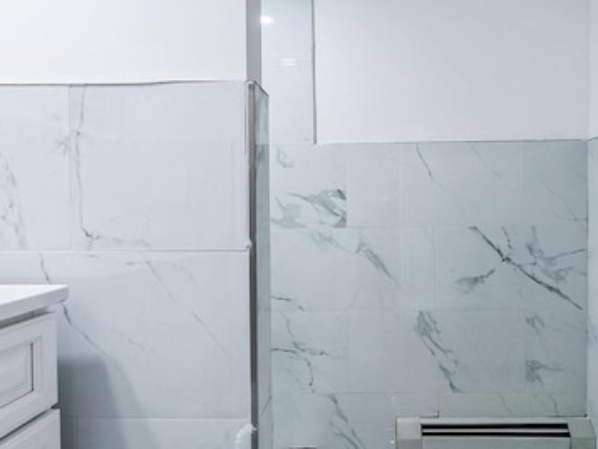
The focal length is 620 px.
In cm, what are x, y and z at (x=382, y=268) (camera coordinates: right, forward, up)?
(35, 253, -18)

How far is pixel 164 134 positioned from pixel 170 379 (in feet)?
1.55

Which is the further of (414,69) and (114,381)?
(414,69)

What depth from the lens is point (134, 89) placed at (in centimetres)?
123

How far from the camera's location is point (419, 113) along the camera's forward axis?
2.53 m

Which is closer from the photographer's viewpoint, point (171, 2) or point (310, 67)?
point (171, 2)

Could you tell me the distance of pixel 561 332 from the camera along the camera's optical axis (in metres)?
2.45

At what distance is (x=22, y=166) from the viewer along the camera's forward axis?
49.2 inches

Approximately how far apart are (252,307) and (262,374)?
0.56ft

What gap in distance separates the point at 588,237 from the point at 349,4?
1.38 metres

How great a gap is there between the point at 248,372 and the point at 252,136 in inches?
17.9

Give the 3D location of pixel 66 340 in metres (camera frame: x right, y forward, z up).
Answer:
(-0.45, 1.25, -0.23)

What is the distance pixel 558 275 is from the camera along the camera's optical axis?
2447 mm

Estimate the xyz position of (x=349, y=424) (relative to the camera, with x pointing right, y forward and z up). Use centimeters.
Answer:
(21, 256, -83)

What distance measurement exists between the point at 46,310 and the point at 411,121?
5.80ft

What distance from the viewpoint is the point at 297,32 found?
102 inches

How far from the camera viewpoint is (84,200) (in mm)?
1241

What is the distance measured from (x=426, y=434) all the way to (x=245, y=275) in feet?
5.27

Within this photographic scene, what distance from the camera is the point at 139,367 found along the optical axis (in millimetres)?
1234

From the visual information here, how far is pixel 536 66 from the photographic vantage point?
8.16 ft

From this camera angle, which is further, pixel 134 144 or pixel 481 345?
pixel 481 345
